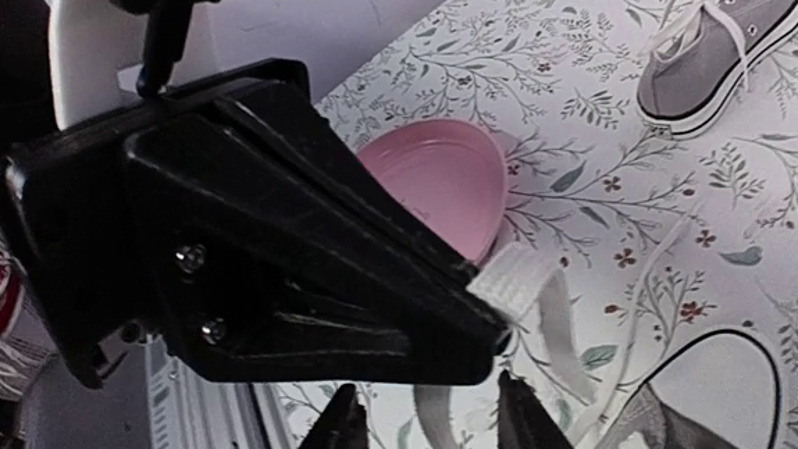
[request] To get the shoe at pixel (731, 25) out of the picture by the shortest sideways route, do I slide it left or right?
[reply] right
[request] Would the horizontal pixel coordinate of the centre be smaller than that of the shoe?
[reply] yes
